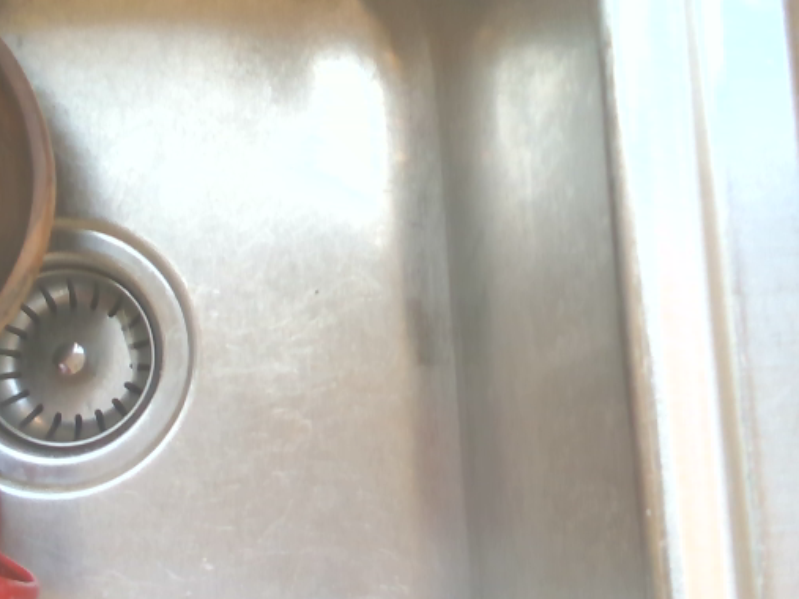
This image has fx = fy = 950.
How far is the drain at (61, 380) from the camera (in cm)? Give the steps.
True size ≈ 7.8 cm
Opposite edges: (19, 436), (129, 294)
Size in the image = √((129 − 19)² + (436 − 294)²) = 180 px
Distance = focal length × true size ÷ size in the image = 950 × 7.8 ÷ 180 = 41.2 cm
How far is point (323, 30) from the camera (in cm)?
42.5
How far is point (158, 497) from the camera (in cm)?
41.2
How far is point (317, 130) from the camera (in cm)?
42.4
